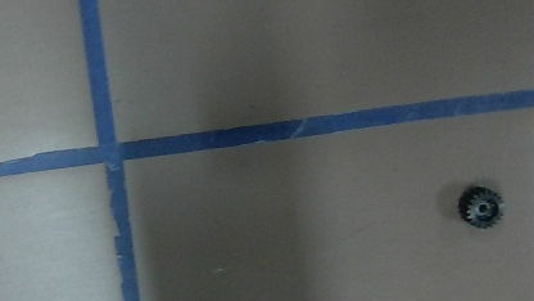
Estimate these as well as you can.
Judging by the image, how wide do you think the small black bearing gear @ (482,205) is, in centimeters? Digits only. 2.4
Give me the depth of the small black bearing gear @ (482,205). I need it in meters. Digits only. 0.329
